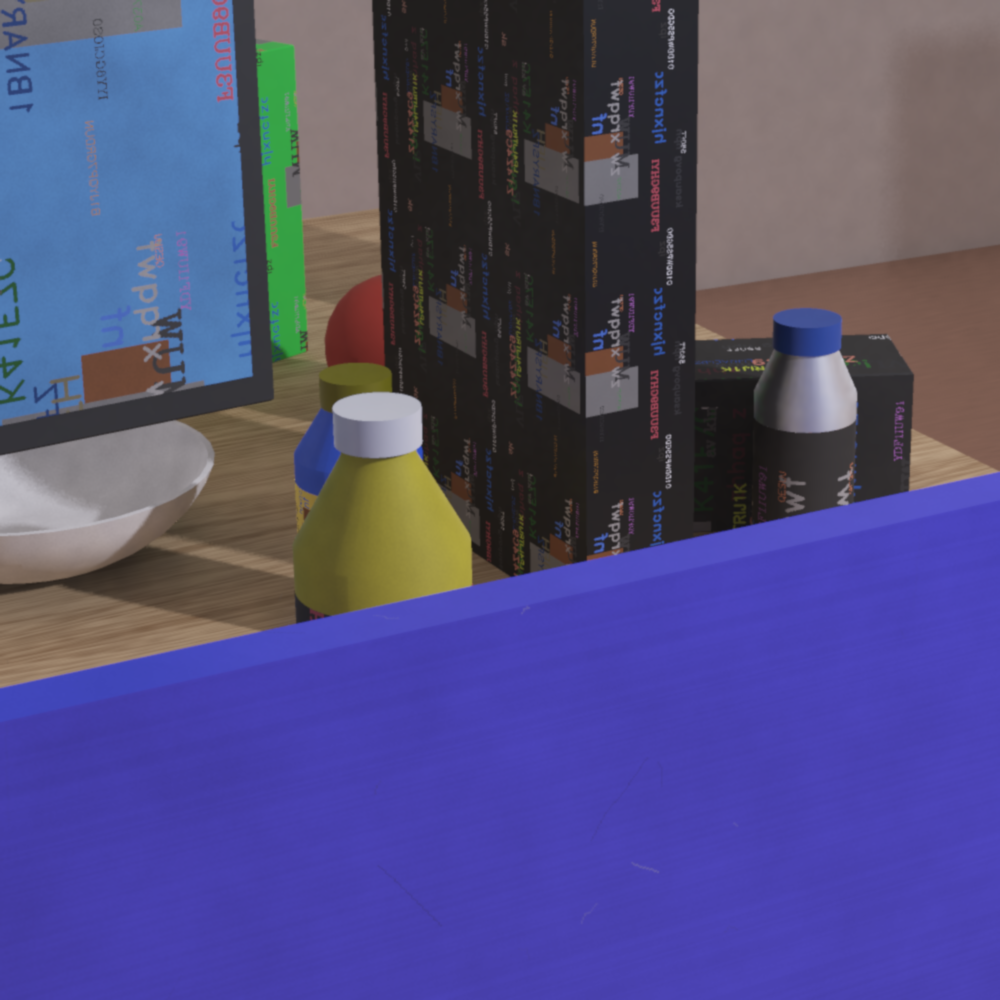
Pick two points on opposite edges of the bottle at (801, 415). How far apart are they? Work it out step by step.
True size ≈ 4.4 cm
Endpoints: (754, 415), (855, 417)
Size in pixels = √((855 − 754)² + (417 − 415)²) = 101 px
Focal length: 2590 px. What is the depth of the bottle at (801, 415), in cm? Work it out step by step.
Depth = focal length × true size / size in pixels = 2590 × 4.4 / 101 = 112.8 cm
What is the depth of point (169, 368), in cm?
97.4
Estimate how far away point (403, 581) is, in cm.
86.8
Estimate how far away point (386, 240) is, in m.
1.201
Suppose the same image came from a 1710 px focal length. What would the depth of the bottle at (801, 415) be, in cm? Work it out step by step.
Depth = focal length × true size / size in pixels = 1710 × 4.4 / 101 = 74.5 cm
